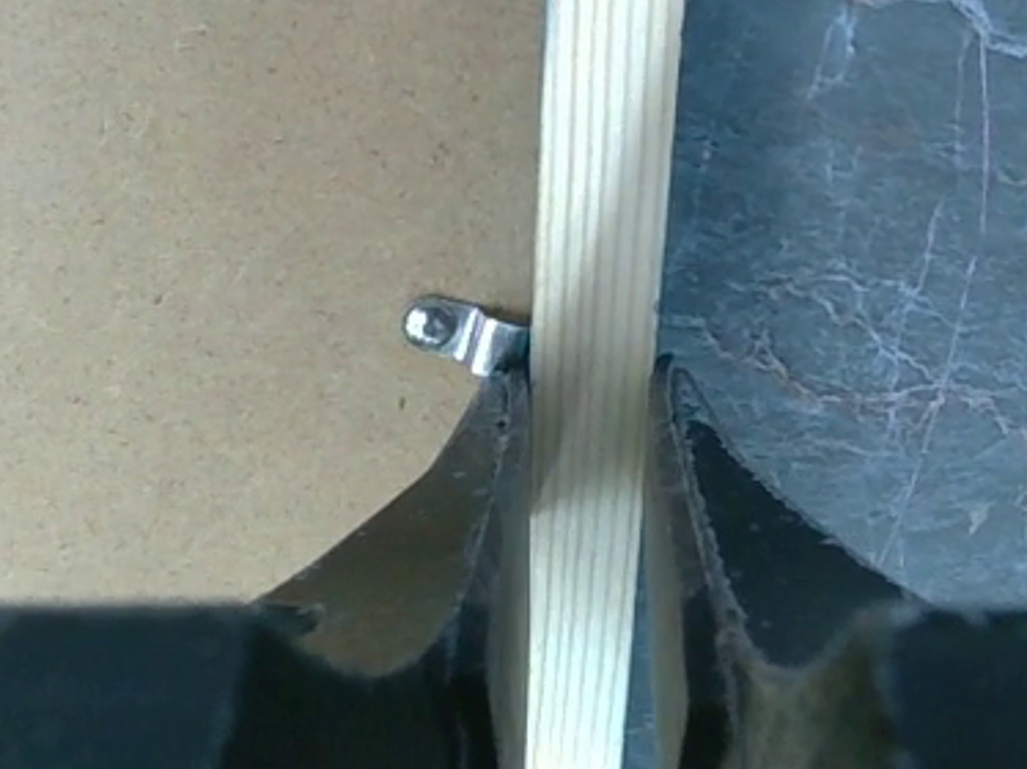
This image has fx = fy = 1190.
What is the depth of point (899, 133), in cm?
15.3
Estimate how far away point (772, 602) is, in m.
0.076
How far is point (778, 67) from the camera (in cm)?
14.9
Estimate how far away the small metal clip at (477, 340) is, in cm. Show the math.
Physical span ≈ 1.5 cm
Edge pixels: (410, 309), (517, 359)
Span in the image = √((517 − 410)² + (359 − 309)²) = 118 px
Distance from the camera = focal length × physical span / span in the image = 1190 × 1.5 / 118 = 15.1 cm
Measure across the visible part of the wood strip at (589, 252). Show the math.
Physical span ≈ 1.5 cm
Edge pixels: (537, 250), (661, 257)
Span in the image = √((661 − 537)² + (257 − 250)²) = 124 px
